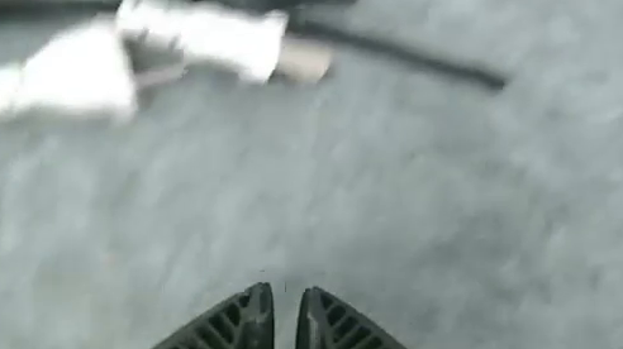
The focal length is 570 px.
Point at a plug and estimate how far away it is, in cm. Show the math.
Location: (205, 33)
Opposite edges: (117, 27), (331, 56)
Apparent span = sqrt((331 - 117)^2 + (56 - 27)^2) = 216 px
True span: about 6.0 cm
Depth = focal length * true span / apparent span = 570 * 6.0 / 216 = 15.8 cm
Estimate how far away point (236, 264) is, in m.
0.153
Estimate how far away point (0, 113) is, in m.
0.143
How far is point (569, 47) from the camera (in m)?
0.192
